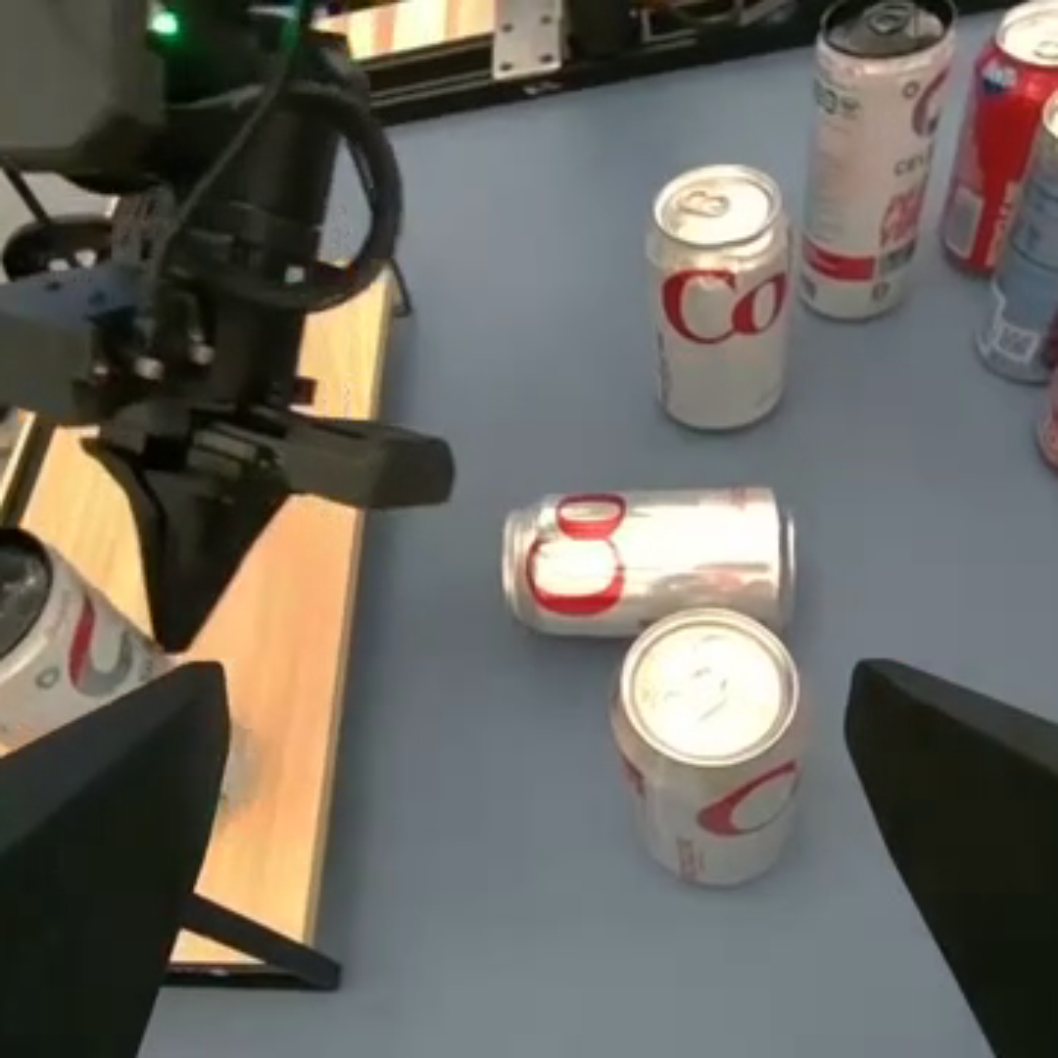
Input: If this photo were printed on thin paper and viewed from the front, which side would the red can at (1033,45) be on, left or right?
1. left
2. right
Output: 2. right
Input: Which direction word would guide someone correctly about where the silver can at (718,218) is relative to the red can at (1033,45), right or left?
1. left
2. right
Output: 1. left
Input: Suppose the planner mirrors the frame horizontally. Which side, left or right, holds the silver can at (718,218)?
1. right
2. left
Output: 2. left
Input: If you rotated this photo by 180 degrees, would the red can at (1033,45) be the lower of the two, compared with the silver can at (718,218)?
1. no
2. yes
Output: 2. yes
